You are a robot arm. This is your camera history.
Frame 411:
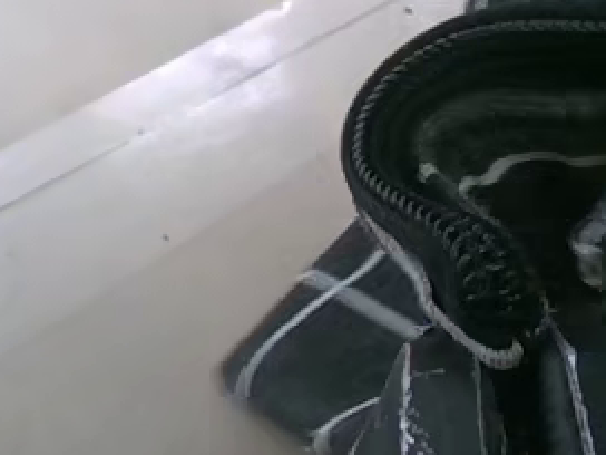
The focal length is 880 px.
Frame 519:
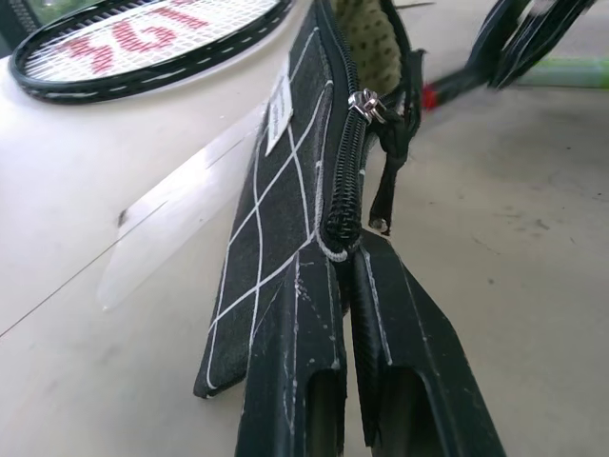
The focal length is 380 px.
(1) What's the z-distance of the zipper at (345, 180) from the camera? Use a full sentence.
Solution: The z-distance from the camera to the zipper at (345, 180) is 86 mm.
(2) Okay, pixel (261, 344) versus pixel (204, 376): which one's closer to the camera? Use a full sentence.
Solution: Weighing pixel (261, 344) against pixel (204, 376) for camera distance, the nearer is pixel (261, 344).
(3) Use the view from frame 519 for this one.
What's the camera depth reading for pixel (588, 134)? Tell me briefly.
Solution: Along the camera's viewing axis, pixel (588, 134) is 239 mm out.
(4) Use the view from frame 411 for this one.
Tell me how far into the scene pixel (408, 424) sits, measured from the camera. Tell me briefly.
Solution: The camera depth at pixel (408, 424) is 69 mm.
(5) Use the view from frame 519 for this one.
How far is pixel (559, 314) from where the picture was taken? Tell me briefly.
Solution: Measured from the camera, pixel (559, 314) is 163 mm away.
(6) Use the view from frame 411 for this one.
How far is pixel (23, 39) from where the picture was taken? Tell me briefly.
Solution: Looking through the camera, pixel (23, 39) is about 265 mm away.
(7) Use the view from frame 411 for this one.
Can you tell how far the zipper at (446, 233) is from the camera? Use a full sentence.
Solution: The zipper at (446, 233) appears at a camera distance of 84 mm.
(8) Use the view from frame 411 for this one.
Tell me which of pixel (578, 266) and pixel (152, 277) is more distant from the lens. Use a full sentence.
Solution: Of pixel (578, 266) and pixel (152, 277), the more distant from the viewpoint is pixel (152, 277).
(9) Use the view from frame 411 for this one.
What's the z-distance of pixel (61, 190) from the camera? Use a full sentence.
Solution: The estimated depth of pixel (61, 190) from the camera is 222 mm.
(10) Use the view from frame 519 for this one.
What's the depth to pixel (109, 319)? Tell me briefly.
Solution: In camera coordinates, pixel (109, 319) has a depth of 189 mm.
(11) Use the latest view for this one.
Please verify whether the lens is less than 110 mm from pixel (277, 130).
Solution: No
